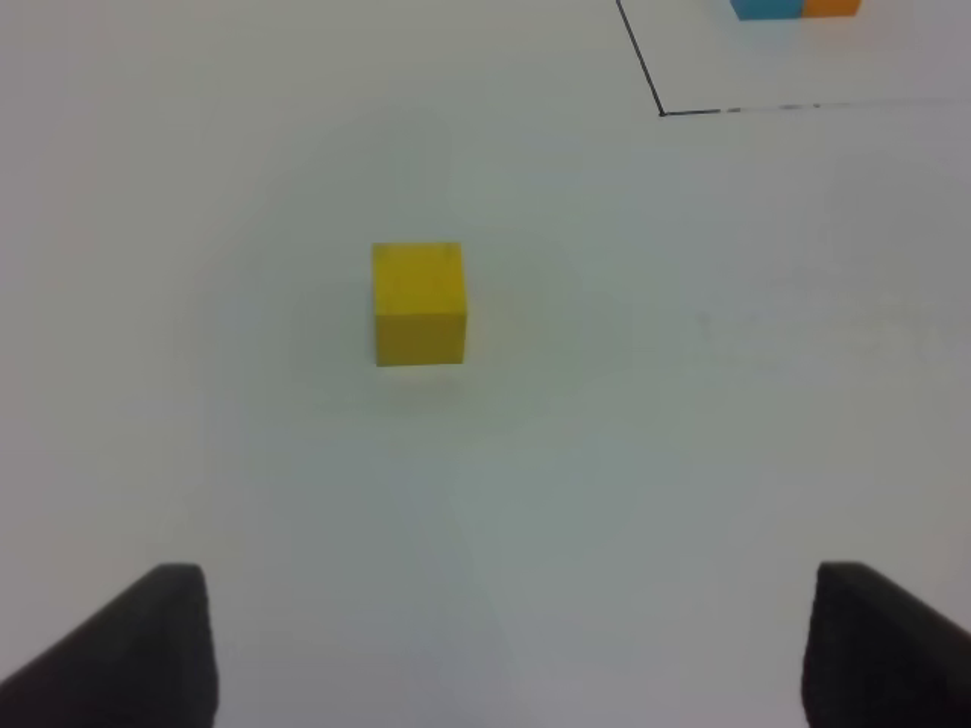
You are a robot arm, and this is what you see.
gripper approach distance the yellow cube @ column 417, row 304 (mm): 257
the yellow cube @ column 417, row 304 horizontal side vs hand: left
